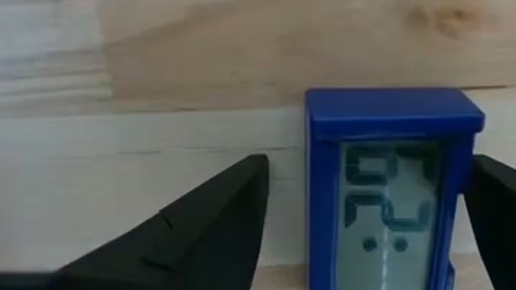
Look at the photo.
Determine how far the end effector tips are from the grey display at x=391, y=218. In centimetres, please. 1.4 centimetres away.
